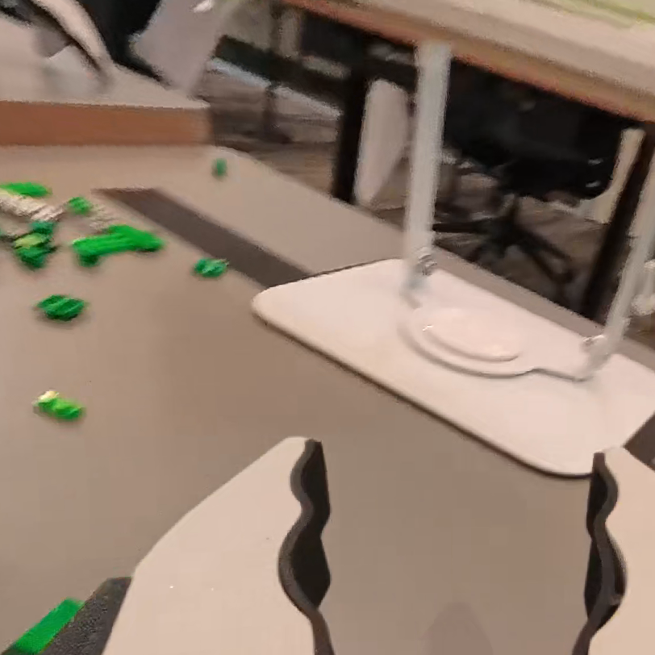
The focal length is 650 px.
From this vantage point, how far off is the point at x=563, y=492? -> 27.7 centimetres
Length of the straight line joining the point at x=650, y=87 and the point at x=265, y=426? -> 21.3 centimetres
How far off is the point at x=14, y=586 from whoever took this picture? -> 20.5 centimetres
Which is at less depth: the point at x=386, y=581 or the point at x=27, y=420? -> the point at x=386, y=581
Compared with the point at x=650, y=87, is the point at x=297, y=398 farther from the camera? Write 1 for yes and 0 for no. -> 1
